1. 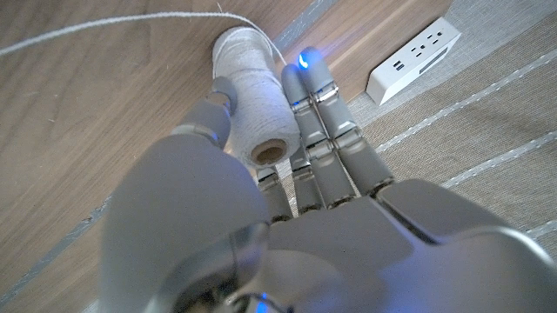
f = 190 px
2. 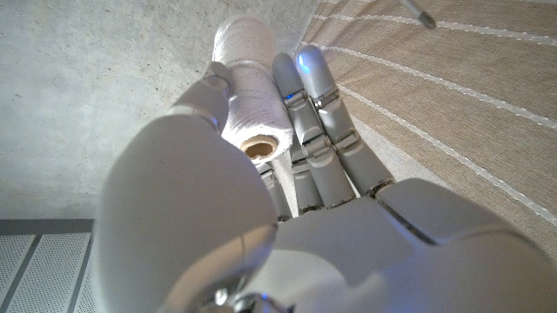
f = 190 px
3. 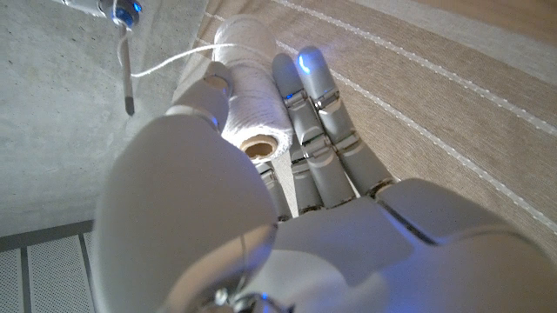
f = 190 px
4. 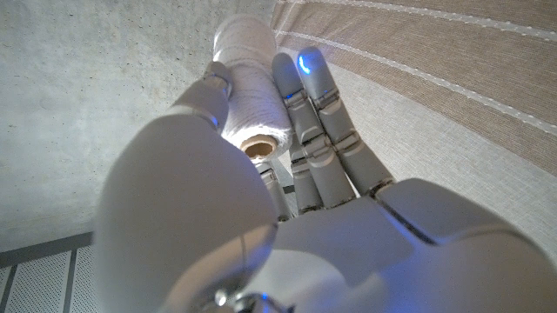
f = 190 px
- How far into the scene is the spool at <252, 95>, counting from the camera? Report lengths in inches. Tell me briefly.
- Around 4.6 inches.
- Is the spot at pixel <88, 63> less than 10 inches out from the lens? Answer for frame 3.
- no
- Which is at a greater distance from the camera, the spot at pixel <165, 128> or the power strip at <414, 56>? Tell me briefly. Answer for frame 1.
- The power strip at <414, 56> lies farther out.
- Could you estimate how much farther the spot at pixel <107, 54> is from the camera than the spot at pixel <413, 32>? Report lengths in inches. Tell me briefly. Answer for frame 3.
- Around 13.9 inches, I think.
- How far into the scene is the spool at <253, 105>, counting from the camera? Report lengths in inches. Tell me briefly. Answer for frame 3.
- Estimated at 4.4 inches.
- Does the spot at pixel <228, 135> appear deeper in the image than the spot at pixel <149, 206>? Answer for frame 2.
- yes
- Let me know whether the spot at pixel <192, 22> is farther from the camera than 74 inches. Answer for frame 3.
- no
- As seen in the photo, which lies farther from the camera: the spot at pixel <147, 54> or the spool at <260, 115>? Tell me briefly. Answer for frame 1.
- The spot at pixel <147, 54> is more distant.
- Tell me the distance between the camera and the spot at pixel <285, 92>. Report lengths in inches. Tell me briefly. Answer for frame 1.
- Looks like 4.9 inches.
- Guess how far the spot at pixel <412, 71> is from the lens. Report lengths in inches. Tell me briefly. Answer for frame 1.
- The spot at pixel <412, 71> sits about 13.6 inches away.
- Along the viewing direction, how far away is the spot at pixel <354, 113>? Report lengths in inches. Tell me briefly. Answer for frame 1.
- Roughly 16.5 inches from the viewpoint.
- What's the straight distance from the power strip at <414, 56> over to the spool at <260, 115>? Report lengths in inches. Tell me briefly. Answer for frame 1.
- Best guess: 14.5 inches.
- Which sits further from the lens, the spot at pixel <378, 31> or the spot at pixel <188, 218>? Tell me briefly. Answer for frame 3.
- That would be the spot at pixel <378, 31>.
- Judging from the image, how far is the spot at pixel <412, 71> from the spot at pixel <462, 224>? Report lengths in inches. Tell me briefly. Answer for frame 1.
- roughly 15.2 inches
